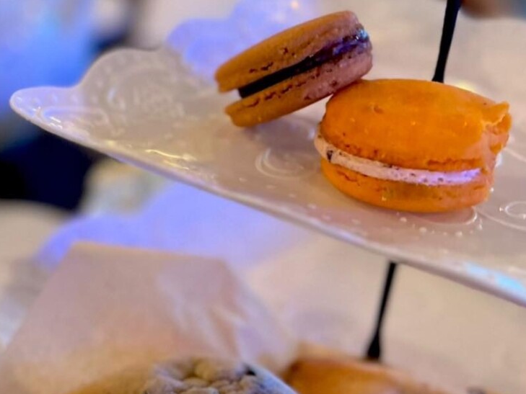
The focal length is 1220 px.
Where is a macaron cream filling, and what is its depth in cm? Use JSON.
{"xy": [391, 168], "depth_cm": 32.2}
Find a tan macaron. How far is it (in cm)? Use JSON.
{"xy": [295, 68], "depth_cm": 32.9}
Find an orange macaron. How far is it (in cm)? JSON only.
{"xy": [412, 143], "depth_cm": 31.9}
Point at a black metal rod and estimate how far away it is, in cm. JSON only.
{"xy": [439, 66], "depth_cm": 36.6}
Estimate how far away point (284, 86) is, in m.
0.333
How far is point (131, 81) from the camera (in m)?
0.381
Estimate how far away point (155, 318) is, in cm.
39.4
